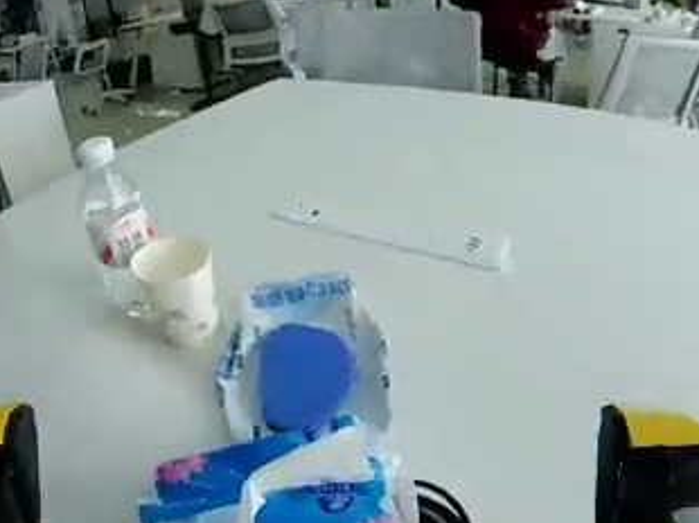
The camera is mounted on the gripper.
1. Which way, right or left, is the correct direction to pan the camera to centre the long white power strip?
Right.
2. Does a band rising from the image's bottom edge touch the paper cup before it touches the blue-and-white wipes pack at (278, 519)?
No.
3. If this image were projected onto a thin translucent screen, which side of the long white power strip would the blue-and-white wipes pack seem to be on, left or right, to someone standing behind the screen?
Right.
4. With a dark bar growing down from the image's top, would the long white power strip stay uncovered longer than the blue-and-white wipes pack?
No.
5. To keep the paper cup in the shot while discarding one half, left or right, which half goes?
Right.
